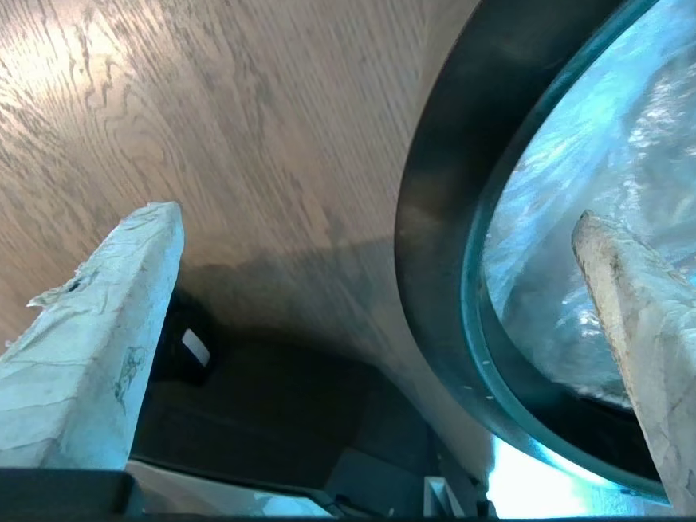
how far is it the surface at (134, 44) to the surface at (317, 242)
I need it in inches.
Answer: ~10.3 inches.
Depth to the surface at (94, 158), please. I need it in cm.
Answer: ~54.8 centimeters.
